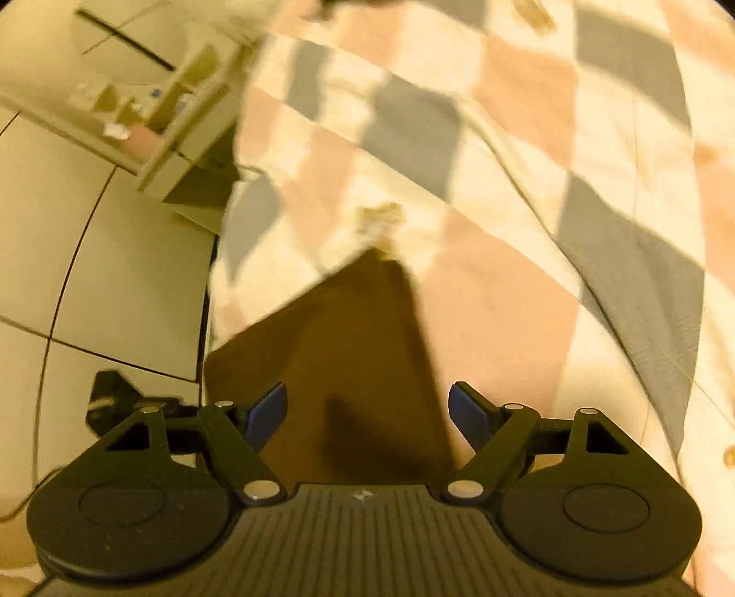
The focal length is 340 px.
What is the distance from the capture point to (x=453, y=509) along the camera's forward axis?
0.05 meters

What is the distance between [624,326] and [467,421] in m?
0.15

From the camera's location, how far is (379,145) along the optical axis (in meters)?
0.34

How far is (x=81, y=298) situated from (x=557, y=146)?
53.43 inches

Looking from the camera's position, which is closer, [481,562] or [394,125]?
[481,562]

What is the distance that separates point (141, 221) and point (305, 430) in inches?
55.94

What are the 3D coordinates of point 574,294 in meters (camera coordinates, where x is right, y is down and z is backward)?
(0.141, -0.015, -0.199)

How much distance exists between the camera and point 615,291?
184mm

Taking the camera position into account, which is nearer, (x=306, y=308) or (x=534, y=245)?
(x=534, y=245)

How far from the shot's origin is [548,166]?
0.788ft

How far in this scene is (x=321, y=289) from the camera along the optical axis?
0.865 ft

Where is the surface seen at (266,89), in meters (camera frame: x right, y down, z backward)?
(-0.184, -0.435, -0.542)

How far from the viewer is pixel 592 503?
46 millimetres

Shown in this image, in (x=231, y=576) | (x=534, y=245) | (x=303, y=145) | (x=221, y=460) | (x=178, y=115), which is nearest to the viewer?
(x=231, y=576)

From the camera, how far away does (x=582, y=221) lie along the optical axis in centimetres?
21.3

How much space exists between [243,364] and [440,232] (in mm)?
213

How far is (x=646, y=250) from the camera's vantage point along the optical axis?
0.580 ft

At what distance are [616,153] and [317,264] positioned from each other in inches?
12.14

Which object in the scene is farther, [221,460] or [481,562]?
[221,460]

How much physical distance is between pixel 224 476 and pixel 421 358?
0.17m

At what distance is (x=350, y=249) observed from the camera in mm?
331

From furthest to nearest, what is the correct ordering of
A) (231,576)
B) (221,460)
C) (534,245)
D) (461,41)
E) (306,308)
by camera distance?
(461,41), (306,308), (534,245), (221,460), (231,576)

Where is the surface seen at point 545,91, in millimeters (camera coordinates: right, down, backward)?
(180, -222, -253)
